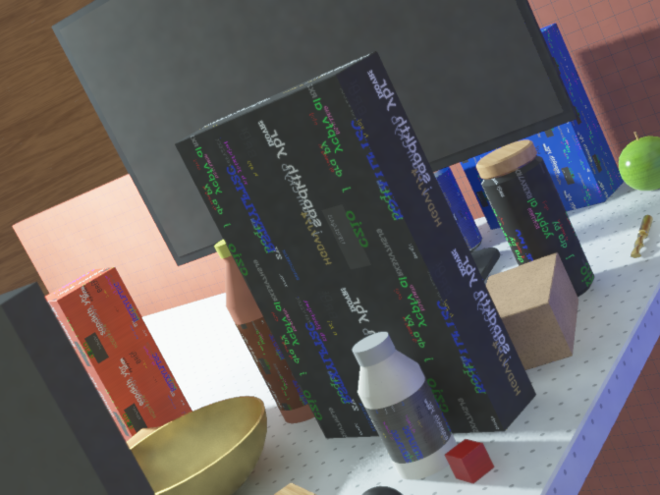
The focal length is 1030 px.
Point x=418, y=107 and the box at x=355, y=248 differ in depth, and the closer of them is the box at x=355, y=248.
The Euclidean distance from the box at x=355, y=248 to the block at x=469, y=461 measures 182 millimeters.
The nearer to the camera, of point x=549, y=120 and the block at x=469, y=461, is the block at x=469, y=461.
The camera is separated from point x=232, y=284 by 983 millimeters.
